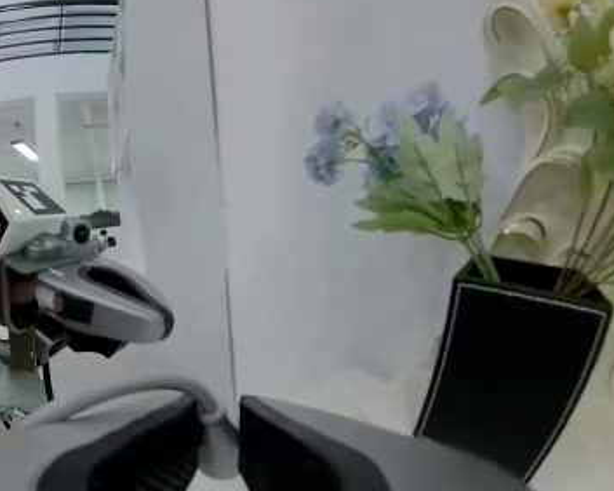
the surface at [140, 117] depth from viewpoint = 56.7 cm
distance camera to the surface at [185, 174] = 66.9 cm
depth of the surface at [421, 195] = 20.0 cm
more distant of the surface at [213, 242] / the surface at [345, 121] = the surface at [213, 242]
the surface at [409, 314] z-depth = 35.3 cm
